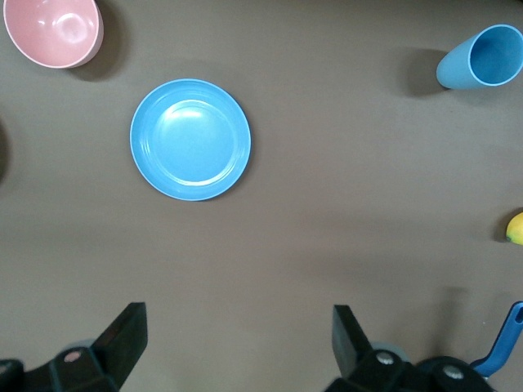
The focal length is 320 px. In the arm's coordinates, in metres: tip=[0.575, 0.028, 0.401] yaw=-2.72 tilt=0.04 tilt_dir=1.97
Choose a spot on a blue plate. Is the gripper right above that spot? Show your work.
Blue plate: pixel (190, 138)
Where the gripper would land: (255, 195)
Gap right in the image ≈ -0.110 m
Gap up in the image ≈ 0.100 m
Image right, in the arm's axes = (cos(yaw), sin(yaw)) = (cos(-2.72), sin(-2.72)) = (-0.912, -0.409)
Image up, in the arm's axes = (-sin(yaw), cos(yaw)) = (0.409, -0.912)
Move = gap right × image right + gap up × image up = -0.110 × (-0.912, -0.409) + 0.100 × (0.409, -0.912) = (0.141, -0.046) m
Goal = tip + move = (0.575, 0.028) + (0.141, -0.046) = (0.716, -0.018) m
Length of the move = √(0.141² + (-0.046)²) = 0.148 m
Lined up (within 0.02 m)? 0.148 ≥ 0.02, so no
